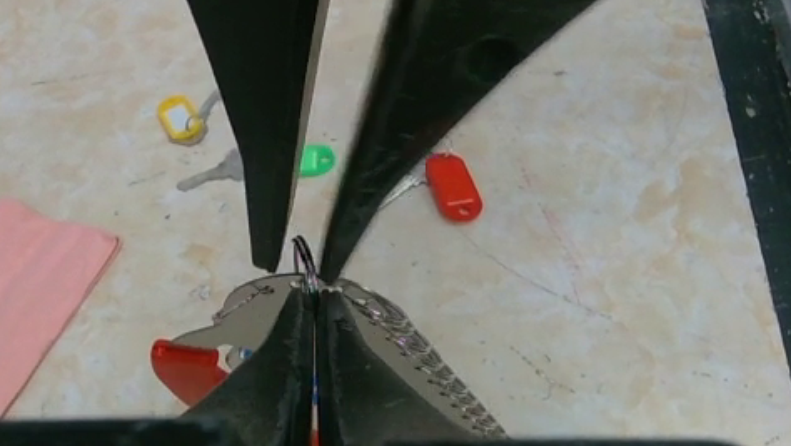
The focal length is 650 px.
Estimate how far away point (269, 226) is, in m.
0.135
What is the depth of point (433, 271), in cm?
32.4
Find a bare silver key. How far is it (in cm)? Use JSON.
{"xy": [229, 171], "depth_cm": 39.6}
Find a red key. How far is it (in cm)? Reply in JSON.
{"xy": [451, 184], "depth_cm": 34.5}
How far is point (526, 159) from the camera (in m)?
0.355
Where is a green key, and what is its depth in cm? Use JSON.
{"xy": [317, 157], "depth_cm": 38.5}
